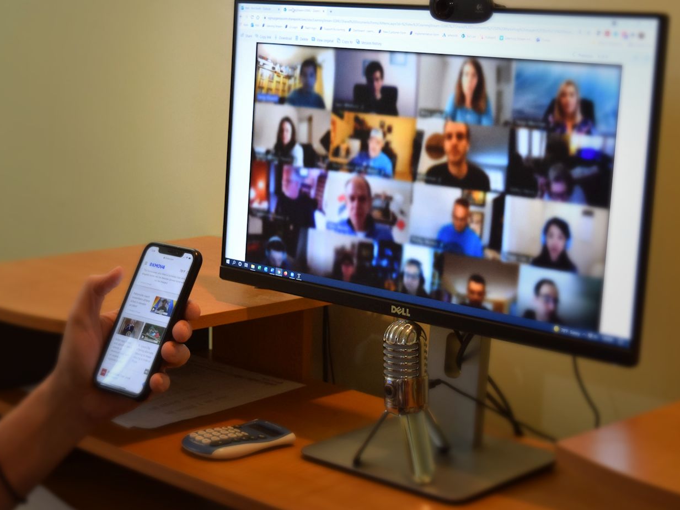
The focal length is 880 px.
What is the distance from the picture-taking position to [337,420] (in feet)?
3.40

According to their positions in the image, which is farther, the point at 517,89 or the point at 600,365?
the point at 600,365

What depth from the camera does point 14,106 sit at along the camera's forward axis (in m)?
1.98

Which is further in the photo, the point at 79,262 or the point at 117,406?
the point at 79,262

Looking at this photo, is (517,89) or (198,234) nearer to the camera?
(517,89)

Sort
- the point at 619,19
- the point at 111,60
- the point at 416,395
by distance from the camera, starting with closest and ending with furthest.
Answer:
the point at 619,19
the point at 416,395
the point at 111,60

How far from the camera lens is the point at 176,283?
39.0 inches

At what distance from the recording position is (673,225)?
3.14 feet

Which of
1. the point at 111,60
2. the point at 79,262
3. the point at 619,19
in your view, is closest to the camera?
the point at 619,19

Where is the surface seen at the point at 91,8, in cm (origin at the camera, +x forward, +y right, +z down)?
(171, -48, -48)

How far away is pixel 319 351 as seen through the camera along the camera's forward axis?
4.16ft

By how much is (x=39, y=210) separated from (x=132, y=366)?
1.09 meters

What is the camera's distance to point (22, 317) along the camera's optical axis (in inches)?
39.7

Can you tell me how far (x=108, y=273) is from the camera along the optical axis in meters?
0.97

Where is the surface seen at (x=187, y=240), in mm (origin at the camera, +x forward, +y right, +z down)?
(1426, -248, -23)

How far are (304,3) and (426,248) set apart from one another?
12.2 inches

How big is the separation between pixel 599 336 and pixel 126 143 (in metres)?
1.13

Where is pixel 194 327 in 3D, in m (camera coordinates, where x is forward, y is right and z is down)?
(1.00, -0.17, 0.08)

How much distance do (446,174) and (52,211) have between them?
50.5 inches

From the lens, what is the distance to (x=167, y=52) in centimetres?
155

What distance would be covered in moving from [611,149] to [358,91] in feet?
0.92

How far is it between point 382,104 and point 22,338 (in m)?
0.63

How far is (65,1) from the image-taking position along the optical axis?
1.77 meters
